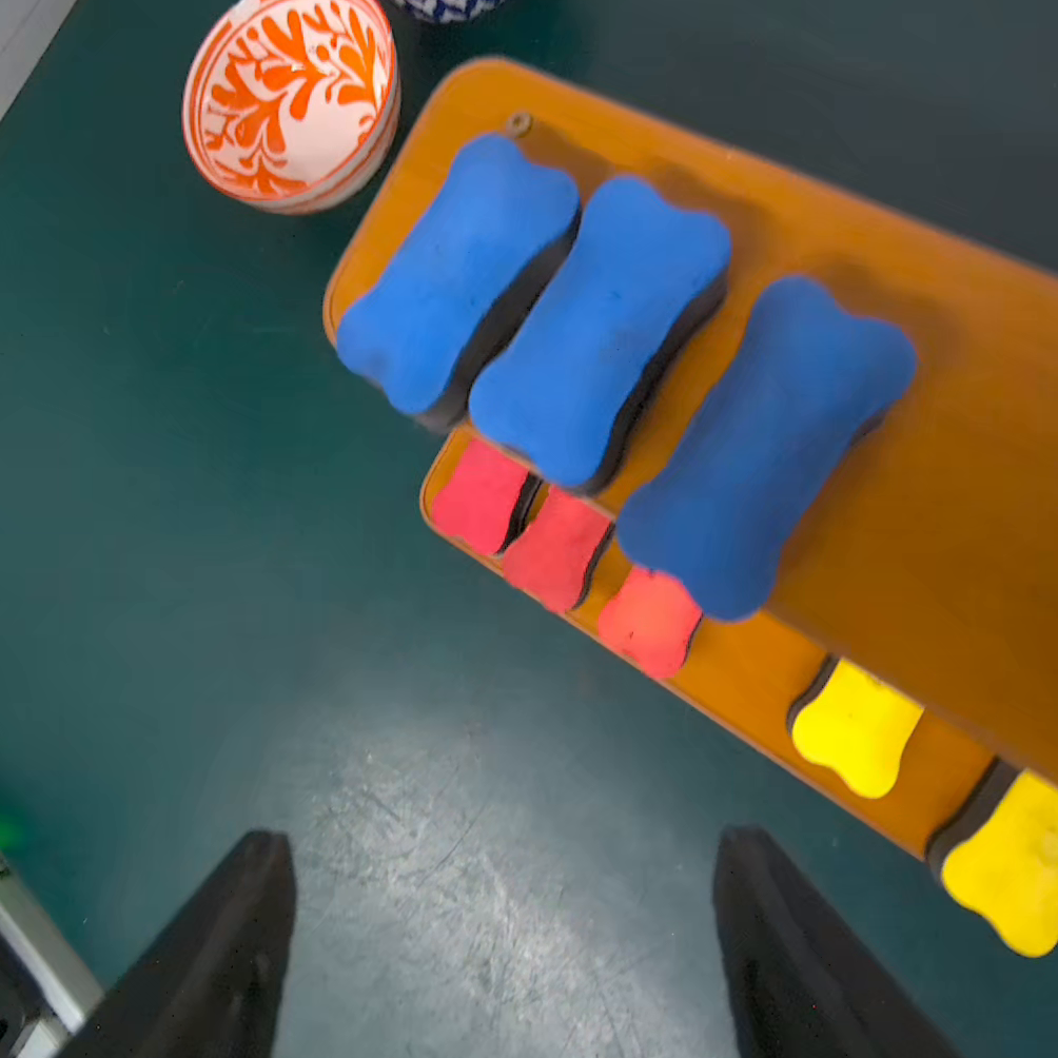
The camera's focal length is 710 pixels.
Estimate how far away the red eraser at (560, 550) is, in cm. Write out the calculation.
Actual size: about 3.2 cm
Opposite edges: (526, 528), (591, 570)
Size in pixels = sqrt((591 - 526)^2 + (570 - 528)^2) = 77 px
Depth = focal length * actual size / size in pixels = 710 * 3.2 / 77 = 29.5 cm
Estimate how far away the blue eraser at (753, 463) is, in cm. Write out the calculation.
Actual size: about 6.7 cm
Opposite edges: (678, 579), (852, 315)
Size in pixels = sqrt((852 - 678)^2 + (579 - 315)^2) = 316 px
Depth = focal length * actual size / size in pixels = 710 * 6.7 / 316 = 15.1 cm
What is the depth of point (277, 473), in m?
0.38
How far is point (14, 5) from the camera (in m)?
0.46
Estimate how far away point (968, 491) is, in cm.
16.2
